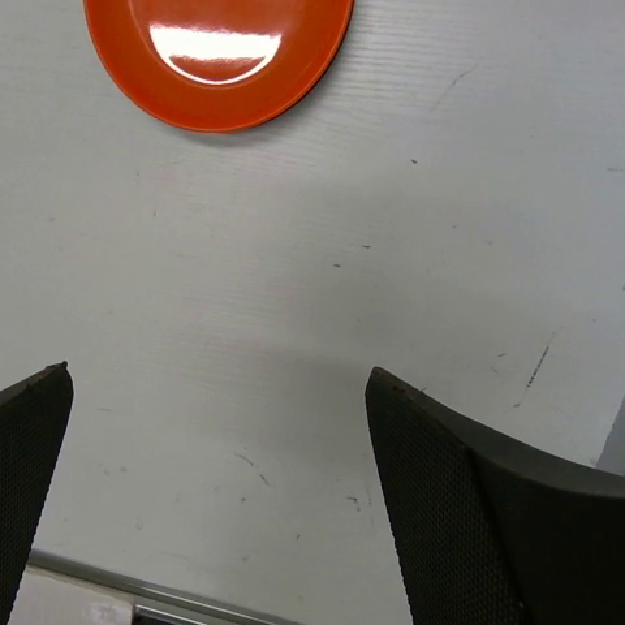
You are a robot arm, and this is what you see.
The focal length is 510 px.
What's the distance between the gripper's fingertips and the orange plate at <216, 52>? 23.1 centimetres.
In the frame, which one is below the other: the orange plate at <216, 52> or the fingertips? The fingertips.
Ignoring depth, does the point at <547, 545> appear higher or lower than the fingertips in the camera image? Lower.
